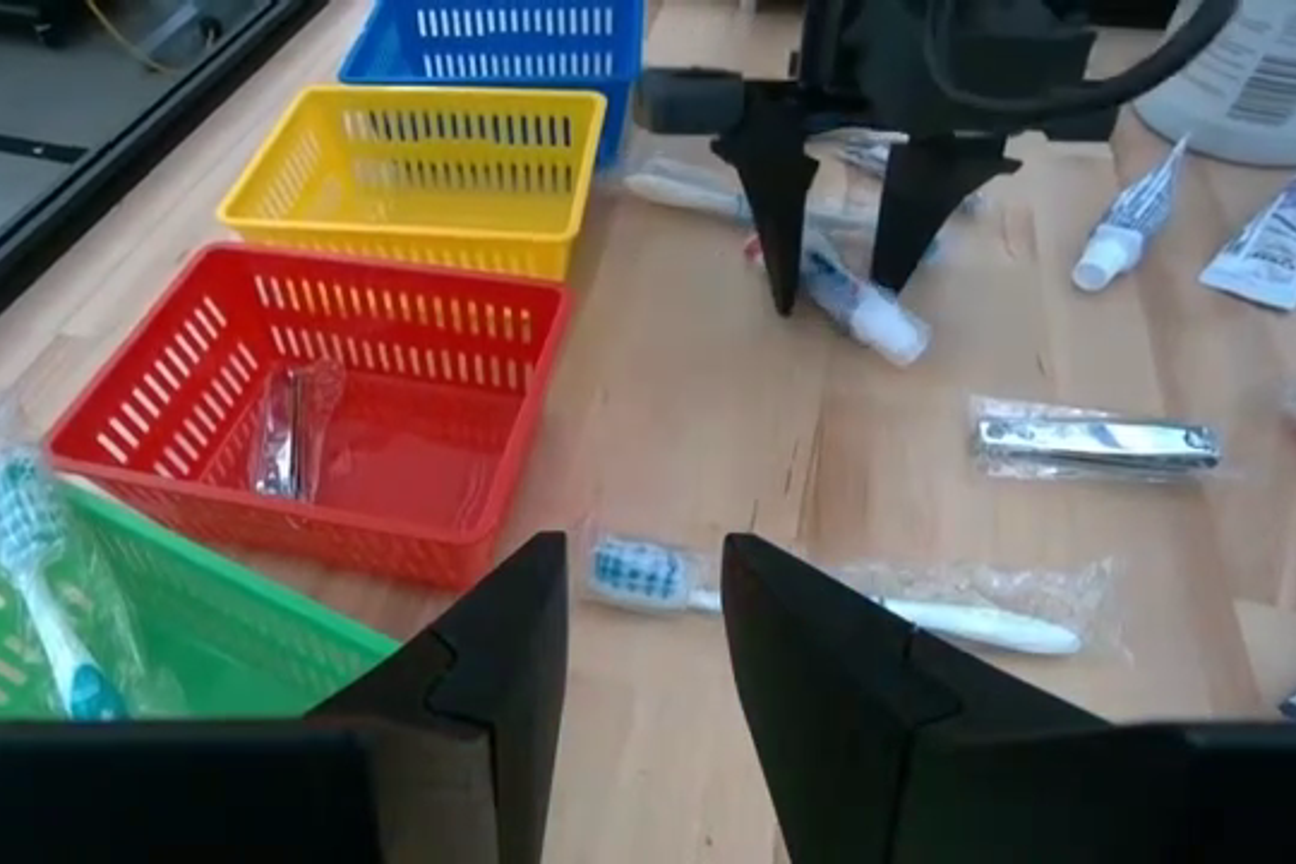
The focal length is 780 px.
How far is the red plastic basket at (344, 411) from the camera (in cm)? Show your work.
Actual size ≈ 11.3 cm
Edges: (272, 549), (334, 258)
Size in the image = √((334 − 272)² + (549 − 258)²) = 298 px
Distance = focal length × actual size / size in the image = 780 × 11.3 / 298 = 29.6 cm
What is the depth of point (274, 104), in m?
0.488
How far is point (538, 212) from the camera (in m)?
0.401
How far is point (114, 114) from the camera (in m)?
2.168
